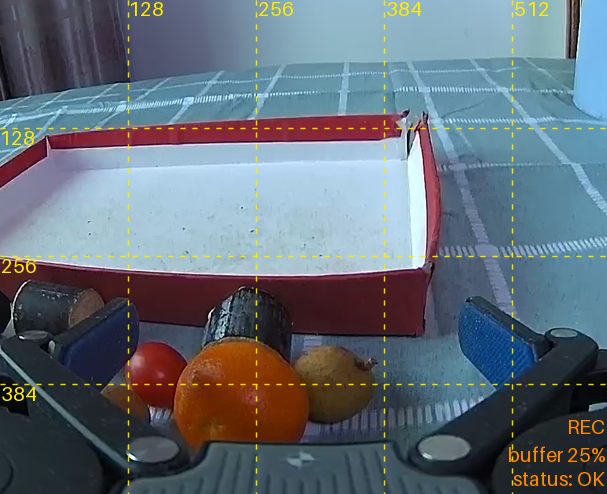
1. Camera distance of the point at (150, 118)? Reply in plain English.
I'd say 51.9cm.
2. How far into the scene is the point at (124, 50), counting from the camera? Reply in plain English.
Maybe 135.2cm.
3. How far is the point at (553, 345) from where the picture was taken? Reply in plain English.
Roughly 9.0cm.
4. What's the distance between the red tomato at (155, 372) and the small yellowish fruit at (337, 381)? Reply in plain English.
Looks like 6.8cm.
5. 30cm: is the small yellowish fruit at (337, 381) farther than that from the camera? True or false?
false
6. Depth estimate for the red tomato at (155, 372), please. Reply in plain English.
It's about 17.9cm away.
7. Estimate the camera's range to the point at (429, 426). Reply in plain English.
It's roughly 16.7cm from the lens.
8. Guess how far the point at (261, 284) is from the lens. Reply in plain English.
It's 20.4cm away.
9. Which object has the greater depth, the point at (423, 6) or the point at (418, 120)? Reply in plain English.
The point at (423, 6).
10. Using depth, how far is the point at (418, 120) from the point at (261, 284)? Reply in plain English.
~19.8cm
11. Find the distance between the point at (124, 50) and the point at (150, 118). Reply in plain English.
About 101.5cm.
